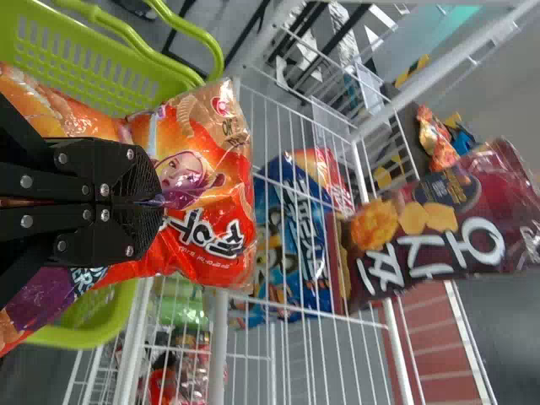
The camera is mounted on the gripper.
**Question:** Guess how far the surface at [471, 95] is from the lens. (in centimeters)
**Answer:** 177.9 centimeters

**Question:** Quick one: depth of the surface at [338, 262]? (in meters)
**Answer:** 0.428 meters

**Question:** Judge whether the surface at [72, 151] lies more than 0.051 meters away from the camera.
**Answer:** yep

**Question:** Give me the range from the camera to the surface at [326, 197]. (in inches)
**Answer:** 20.4 inches

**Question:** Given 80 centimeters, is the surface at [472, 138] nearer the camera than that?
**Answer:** nope

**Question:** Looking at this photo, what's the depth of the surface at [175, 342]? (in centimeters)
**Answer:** 72.5 centimeters

